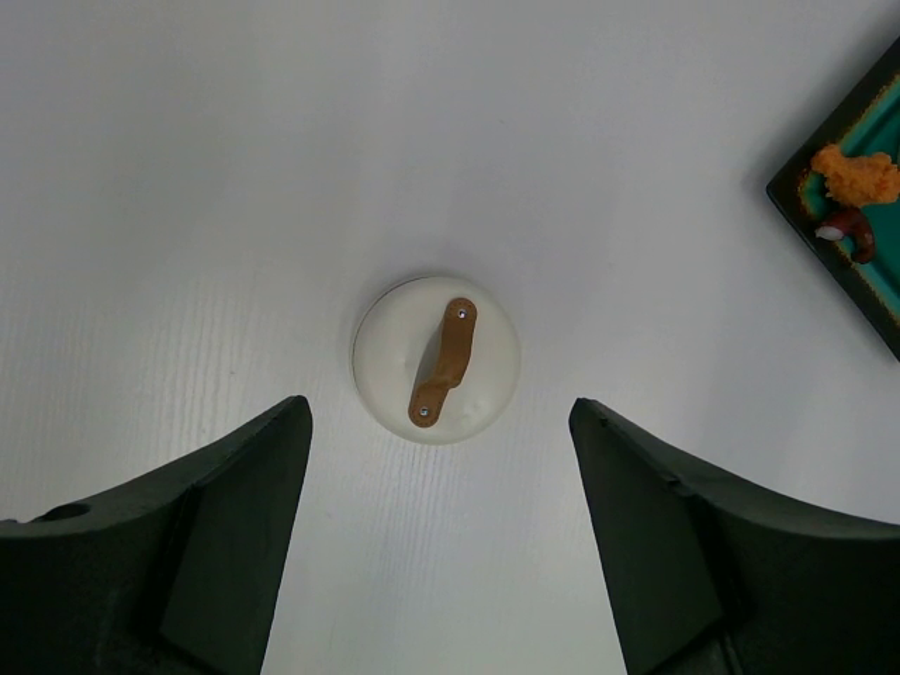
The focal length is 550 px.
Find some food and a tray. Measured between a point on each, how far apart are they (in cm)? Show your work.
Food: at (858, 182), depth ≈ 37.4 cm
Tray: at (864, 125), depth ≈ 39.9 cm
Difference across the image ≈ 5.4 cm
Depth difference = 39.9 − 37.4 = 2.5 cm
Straight-line distance = √(difference across the image² + depth difference²) = √(5.4² + 2.5²) = 6.0 cm
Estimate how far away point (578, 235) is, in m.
0.37
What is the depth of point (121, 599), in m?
0.06
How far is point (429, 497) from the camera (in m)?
0.37
